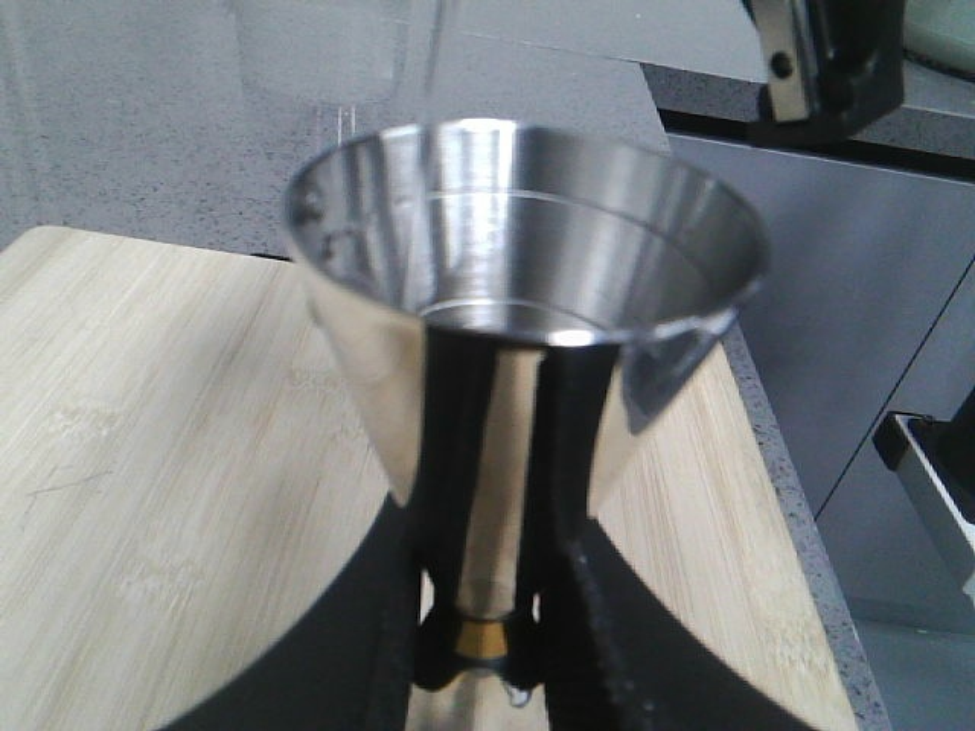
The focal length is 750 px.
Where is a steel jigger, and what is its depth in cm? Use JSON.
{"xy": [523, 285], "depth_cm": 12.5}
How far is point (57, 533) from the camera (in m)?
0.190
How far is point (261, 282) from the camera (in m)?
0.287
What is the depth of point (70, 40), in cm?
51.5
